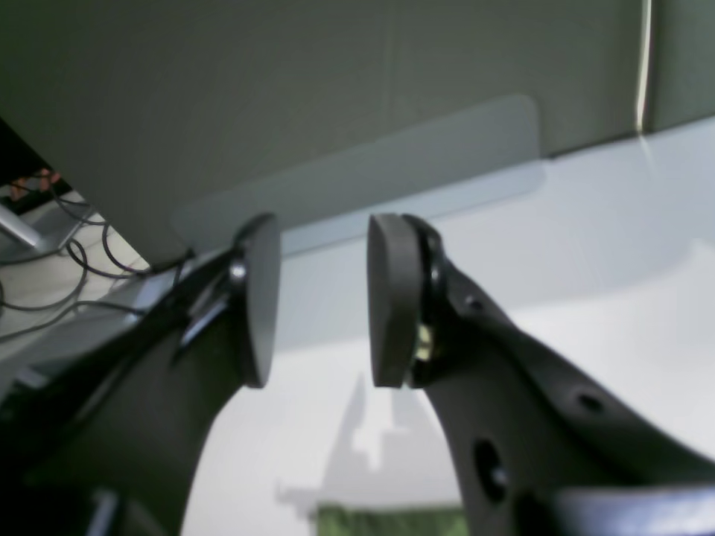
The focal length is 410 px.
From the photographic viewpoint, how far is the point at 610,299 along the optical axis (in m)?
0.374

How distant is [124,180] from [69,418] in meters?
0.628

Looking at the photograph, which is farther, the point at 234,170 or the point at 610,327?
the point at 234,170

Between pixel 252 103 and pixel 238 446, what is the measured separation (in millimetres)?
396

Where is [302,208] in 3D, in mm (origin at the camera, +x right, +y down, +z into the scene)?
(-84, -90, 605)

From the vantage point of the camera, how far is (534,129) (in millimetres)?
509

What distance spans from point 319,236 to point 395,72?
242 millimetres

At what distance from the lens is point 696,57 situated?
44.9 cm

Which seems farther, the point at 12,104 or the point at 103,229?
the point at 103,229

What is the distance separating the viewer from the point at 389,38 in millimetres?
440

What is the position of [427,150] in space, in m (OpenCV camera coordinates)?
(0.090, -0.152, 0.534)

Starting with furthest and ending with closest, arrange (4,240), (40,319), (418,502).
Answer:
(4,240) > (40,319) > (418,502)

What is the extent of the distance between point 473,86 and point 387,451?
0.403 metres

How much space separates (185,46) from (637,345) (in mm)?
536

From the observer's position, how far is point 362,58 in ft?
1.491

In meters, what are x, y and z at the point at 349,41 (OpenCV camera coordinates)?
(-0.009, -0.247, 0.442)

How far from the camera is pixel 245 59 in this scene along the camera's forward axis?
0.457 meters

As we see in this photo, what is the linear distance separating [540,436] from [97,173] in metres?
0.676

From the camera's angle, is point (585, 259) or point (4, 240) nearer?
point (585, 259)

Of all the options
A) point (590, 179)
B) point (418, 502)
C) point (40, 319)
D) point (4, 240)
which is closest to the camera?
point (418, 502)

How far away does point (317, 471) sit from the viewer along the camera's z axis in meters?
0.360

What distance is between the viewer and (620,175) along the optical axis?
0.470 m

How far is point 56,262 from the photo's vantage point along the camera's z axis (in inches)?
34.35
